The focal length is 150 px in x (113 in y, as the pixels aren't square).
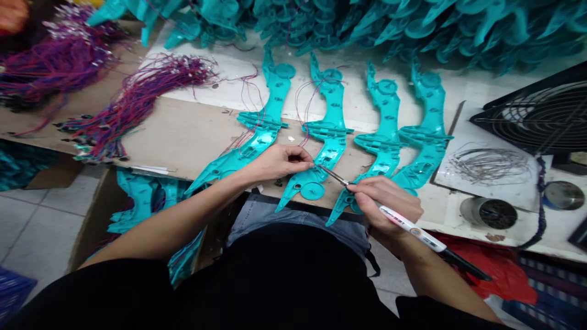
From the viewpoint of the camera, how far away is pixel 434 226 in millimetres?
267

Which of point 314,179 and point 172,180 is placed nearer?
point 314,179

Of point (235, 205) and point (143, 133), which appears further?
point (235, 205)

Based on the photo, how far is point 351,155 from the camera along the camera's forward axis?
0.292 metres

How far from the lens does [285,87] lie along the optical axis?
312 mm

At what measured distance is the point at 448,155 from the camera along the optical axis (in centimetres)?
27.9

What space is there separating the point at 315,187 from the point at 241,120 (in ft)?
0.744

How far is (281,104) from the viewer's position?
0.305 metres

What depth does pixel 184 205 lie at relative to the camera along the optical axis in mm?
203

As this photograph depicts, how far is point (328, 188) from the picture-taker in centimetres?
28.2

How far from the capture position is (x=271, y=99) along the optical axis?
0.307 metres

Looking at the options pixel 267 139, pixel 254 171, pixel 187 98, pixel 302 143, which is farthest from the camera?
pixel 187 98

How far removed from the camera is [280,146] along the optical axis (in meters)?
0.228

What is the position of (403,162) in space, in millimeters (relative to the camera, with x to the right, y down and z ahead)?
(208, -8, 292)

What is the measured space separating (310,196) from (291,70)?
362 millimetres

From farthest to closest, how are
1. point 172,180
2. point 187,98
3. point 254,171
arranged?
point 172,180 → point 187,98 → point 254,171

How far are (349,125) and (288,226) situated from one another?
98.4cm

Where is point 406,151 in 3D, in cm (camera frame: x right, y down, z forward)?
(21.7, -3.6, 29.4)

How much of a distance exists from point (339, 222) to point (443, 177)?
0.255 meters

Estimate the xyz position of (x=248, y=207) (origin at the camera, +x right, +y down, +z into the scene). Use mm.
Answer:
(-131, 151, 396)

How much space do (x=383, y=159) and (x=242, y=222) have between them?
1.270 ft

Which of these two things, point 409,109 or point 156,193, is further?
point 156,193

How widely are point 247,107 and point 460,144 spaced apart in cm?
42.4
